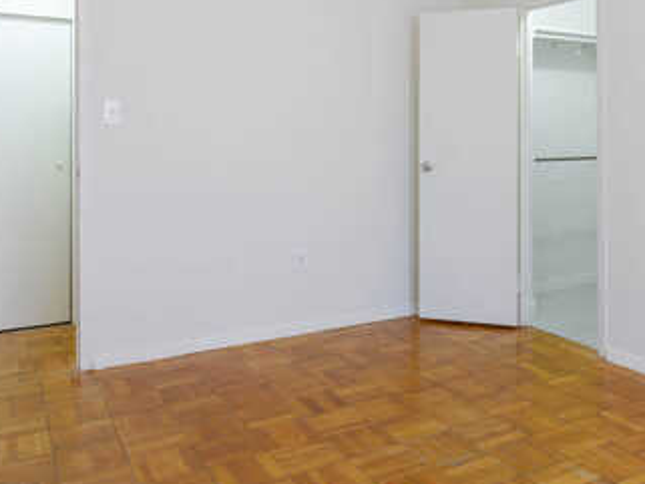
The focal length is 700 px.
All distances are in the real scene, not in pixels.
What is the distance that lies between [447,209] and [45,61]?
265 centimetres

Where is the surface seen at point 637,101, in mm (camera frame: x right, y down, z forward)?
(1531, -683, 3176)

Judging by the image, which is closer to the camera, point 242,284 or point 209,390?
point 209,390

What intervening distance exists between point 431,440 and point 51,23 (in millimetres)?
3547

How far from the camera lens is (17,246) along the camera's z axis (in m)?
4.70

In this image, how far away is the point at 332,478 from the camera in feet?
8.09

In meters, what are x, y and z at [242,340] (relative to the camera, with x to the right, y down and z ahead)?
(-0.43, 0.54, 4.13)

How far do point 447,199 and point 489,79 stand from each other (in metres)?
0.79

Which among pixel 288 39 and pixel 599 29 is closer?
pixel 599 29

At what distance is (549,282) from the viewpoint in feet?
16.6

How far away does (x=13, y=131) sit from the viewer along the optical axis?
4.64m

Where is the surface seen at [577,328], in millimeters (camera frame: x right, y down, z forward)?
(1543, 528, 4095)

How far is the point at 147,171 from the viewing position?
3.86 metres

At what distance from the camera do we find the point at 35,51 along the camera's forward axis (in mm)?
4622

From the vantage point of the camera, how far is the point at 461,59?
418 cm

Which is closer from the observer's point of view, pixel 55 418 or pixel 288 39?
pixel 55 418

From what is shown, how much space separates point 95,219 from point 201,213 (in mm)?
526

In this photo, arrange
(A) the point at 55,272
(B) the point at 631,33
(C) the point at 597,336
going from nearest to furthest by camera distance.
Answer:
(B) the point at 631,33 → (C) the point at 597,336 → (A) the point at 55,272

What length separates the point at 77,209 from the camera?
3766 millimetres

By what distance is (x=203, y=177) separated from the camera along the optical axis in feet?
13.1

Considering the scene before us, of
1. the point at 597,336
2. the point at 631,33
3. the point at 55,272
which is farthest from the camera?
the point at 55,272

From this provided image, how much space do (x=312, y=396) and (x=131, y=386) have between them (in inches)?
34.7

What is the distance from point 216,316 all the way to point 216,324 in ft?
0.15
